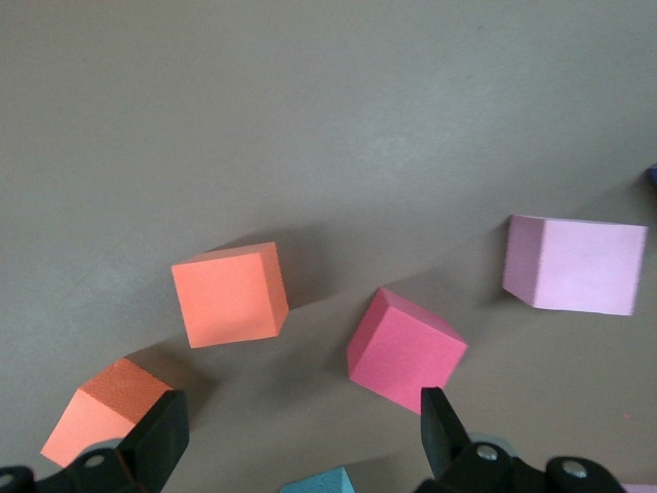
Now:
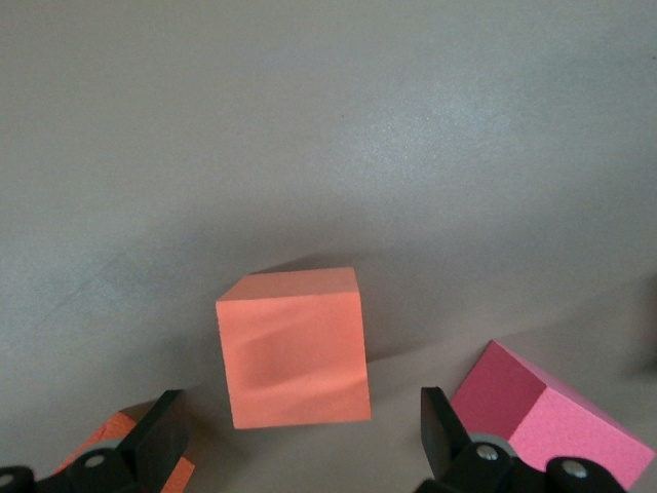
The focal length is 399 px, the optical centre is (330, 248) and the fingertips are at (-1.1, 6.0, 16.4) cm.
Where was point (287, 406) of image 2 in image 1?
[222, 330]
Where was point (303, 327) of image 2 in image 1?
[228, 279]
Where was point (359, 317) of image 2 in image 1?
[263, 269]
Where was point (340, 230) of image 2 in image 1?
[263, 217]
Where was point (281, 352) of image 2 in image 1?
[216, 296]
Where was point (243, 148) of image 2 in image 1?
[191, 164]
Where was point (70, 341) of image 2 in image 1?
[86, 309]
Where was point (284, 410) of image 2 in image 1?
[221, 333]
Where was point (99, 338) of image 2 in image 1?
[105, 305]
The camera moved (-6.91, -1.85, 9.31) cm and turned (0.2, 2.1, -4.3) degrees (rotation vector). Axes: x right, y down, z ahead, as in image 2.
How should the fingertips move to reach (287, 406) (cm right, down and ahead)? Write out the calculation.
Same point in image 1: (222, 330)
Lens distortion: small
With the camera's turn undone = (222, 330) rotated by (-0.2, -2.1, 4.3) degrees = (200, 323)
Disparity in x = 200 - 287 = -87 px
Pixels from centre = 200 - 330 = -130 px
Depth = (focal length · move right - pixels from centre · move ahead) / disparity = (399 · (-6.91) - (-130) · 9.31) / (-87) = (-2757.09 - (-1210.3)) / (-87) = -1546.79 / (-87) = 17.8 cm
Right of the camera = (x - centre x) · depth / focal length = (287 - 330) · 17.8 / 399 = -1.9 cm
Down from the camera = (y - centre y) · depth / focal length = (406 - 248) · 17.8 / 399 = 7.0 cm
Offset = (right, down, depth) - fingertips = (-1.9, 7.0, 17.8) - (-1.1, 6.0, 16.4) = (-0.8, 1.0, 1.4) cm
Is that point where the fingertips would close? maybe
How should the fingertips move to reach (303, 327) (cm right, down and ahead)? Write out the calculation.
Same point in image 1: (228, 279)
Lens distortion: small
With the camera's turn undone = (228, 279) rotated by (-0.2, -2.1, 4.3) degrees = (210, 272)
Disparity in x = 210 - 303 = -93 px
Pixels from centre = 210 - 330 = -120 px
Depth = (focal length · move right - pixels from centre · move ahead) / disparity = (399 · (-6.91) - (-120) · 9.31) / (-93) = (-2757.09 - (-1117.2)) / (-93) = -1639.89 / (-93) = 17.6 cm
Right of the camera = (x - centre x) · depth / focal length = (303 - 330) · 17.6 / 399 = -1.2 cm
Down from the camera = (y - centre y) · depth / focal length = (327 - 248) · 17.6 / 399 = 3.5 cm
Offset = (right, down, depth) - fingertips = (-1.2, 3.5, 17.6) - (-1.1, 6.0, 16.4) = (-0.1, -2.5, 1.2) cm
Is that point where the fingertips would close? no
